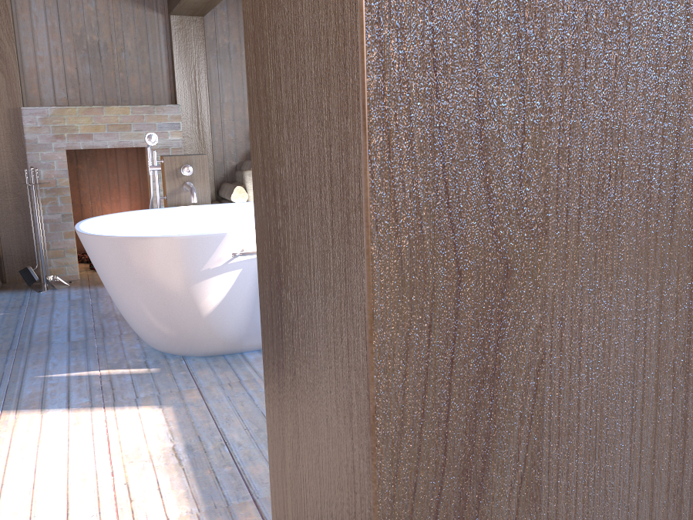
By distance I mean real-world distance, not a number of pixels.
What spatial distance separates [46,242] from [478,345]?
5.32 m

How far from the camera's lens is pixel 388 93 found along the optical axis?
0.34 metres

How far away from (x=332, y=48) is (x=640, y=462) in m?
0.33

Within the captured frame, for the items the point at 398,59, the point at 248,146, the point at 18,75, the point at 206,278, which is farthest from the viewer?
the point at 248,146

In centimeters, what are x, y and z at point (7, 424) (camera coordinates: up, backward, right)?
(-64, -270, -132)

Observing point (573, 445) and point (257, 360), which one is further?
point (257, 360)

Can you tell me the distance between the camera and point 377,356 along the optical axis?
363 millimetres

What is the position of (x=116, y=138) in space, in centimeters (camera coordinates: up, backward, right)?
(92, -522, -175)

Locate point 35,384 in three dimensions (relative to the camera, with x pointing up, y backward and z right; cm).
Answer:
(-56, -312, -141)

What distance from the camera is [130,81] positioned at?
5.38m

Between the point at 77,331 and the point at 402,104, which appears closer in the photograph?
the point at 402,104

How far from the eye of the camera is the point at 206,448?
244 cm

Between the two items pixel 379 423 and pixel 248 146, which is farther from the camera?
pixel 248 146

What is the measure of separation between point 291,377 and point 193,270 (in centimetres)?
267

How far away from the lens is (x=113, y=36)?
5.28 meters

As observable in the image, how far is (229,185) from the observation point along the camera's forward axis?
552 cm

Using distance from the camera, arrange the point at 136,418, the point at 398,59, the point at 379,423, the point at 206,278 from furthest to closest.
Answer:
the point at 206,278 > the point at 136,418 > the point at 379,423 > the point at 398,59

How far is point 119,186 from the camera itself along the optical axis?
660 centimetres

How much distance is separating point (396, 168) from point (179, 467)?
85.8 inches

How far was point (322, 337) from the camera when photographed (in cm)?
44

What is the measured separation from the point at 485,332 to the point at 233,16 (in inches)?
223

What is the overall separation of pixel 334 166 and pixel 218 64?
554cm

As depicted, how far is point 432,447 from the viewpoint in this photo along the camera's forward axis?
387 millimetres
